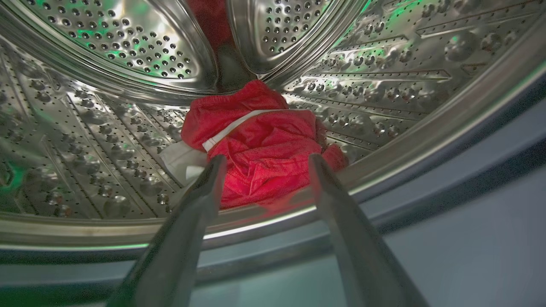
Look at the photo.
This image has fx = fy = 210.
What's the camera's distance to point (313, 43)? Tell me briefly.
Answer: Point (313, 43) is at a depth of 36.2 centimeters.
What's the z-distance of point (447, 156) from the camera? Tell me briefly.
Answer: Along the camera's viewing axis, point (447, 156) is 11.8 centimeters out.
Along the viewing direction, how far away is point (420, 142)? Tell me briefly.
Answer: The distance from the camera to point (420, 142) is 13.2 centimeters.
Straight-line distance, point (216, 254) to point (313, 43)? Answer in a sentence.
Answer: The real-world distance between point (216, 254) and point (313, 43) is approximately 35.0 centimeters.
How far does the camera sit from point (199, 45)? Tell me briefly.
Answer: The camera's distance to point (199, 45) comes out to 33.7 centimeters.
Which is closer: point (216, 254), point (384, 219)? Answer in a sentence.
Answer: Comparing point (216, 254) with point (384, 219), the nearer to the camera is point (384, 219).
